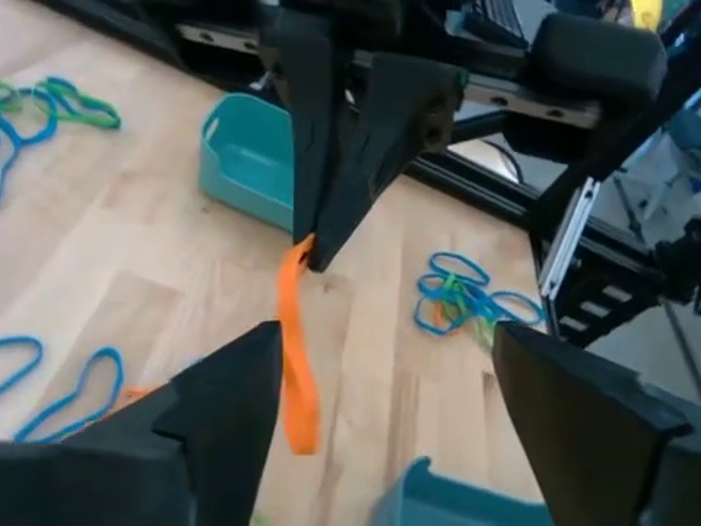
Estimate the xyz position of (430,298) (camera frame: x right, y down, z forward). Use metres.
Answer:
(0.080, 0.036, 0.479)

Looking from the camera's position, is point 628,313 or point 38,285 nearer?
point 38,285

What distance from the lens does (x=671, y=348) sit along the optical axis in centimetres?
218.4

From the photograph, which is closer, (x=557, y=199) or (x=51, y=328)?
(x=51, y=328)

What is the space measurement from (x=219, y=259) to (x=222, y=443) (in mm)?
348

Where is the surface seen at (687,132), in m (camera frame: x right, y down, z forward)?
(1.916, -0.744, 2.696)

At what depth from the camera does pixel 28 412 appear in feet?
0.90

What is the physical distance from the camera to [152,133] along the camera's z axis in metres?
0.46

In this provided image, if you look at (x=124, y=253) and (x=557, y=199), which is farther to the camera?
(x=557, y=199)

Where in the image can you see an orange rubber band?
(298, 351)

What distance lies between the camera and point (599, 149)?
0.18m

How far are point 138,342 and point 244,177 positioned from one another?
207 millimetres

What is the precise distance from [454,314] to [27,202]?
38.5 cm

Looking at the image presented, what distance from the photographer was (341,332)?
1.344ft

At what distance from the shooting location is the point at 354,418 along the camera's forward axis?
364mm

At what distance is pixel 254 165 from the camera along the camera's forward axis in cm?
48.9

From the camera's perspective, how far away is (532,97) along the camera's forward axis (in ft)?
0.55

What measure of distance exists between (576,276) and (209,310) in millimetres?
530
